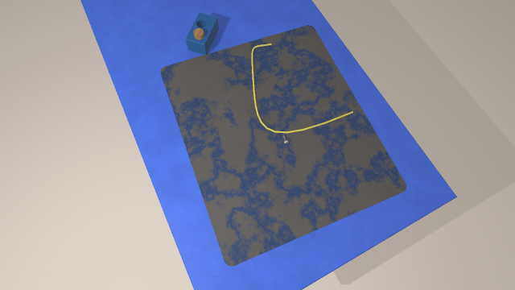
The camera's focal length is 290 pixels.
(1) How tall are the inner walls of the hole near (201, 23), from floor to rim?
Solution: 1.3 centimeters
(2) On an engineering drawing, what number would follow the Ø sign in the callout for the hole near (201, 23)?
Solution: 2.4 centimeters
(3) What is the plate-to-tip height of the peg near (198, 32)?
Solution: 1.1 centimeters
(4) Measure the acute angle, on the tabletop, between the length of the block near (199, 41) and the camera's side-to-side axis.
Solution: 72°
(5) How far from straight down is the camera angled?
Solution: 21°
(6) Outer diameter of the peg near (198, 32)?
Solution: 2.4 centimeters
